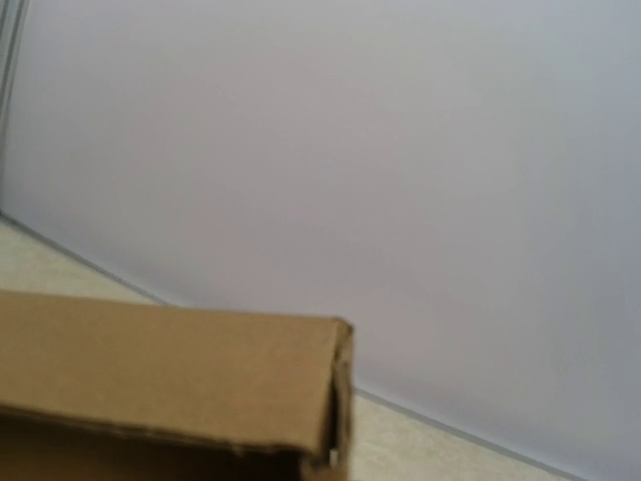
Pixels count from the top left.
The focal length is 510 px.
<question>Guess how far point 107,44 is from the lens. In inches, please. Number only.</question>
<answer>24.7</answer>
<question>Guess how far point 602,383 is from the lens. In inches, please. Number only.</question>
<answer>23.2</answer>
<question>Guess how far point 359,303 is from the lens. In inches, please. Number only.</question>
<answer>25.1</answer>
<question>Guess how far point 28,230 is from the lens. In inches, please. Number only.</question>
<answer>28.3</answer>
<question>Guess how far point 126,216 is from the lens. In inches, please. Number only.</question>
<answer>26.9</answer>
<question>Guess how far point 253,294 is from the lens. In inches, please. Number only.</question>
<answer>26.3</answer>
